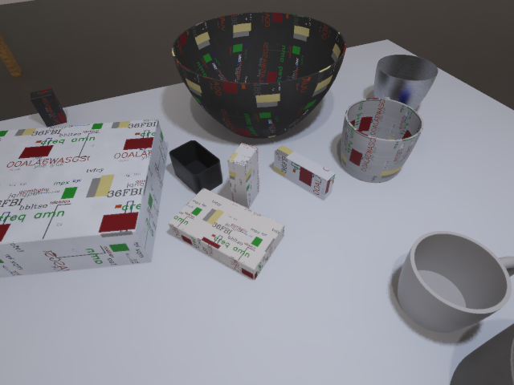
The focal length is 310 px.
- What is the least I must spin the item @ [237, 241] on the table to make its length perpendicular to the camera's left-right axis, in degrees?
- 57°
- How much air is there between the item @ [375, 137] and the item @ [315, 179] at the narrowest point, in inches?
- 1.5 in
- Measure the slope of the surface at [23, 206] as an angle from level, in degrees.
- 0°
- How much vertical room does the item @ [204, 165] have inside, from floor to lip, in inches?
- 1.4 in
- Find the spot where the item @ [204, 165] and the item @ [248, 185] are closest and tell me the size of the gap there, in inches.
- 1.3 in
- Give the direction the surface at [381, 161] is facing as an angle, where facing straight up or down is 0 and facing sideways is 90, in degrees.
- 85°
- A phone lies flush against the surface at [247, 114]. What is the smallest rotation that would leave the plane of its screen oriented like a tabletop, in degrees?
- 68°
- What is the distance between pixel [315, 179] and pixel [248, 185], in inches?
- 3.3 in
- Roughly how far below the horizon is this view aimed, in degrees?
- 47°
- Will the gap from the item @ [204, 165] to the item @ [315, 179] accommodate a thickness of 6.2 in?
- no
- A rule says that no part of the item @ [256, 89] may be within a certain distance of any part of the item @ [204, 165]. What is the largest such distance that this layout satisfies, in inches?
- 1.8 in
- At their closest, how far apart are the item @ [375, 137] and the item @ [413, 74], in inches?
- 0.8 in
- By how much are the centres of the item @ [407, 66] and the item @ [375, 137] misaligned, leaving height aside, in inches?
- 5.7 in
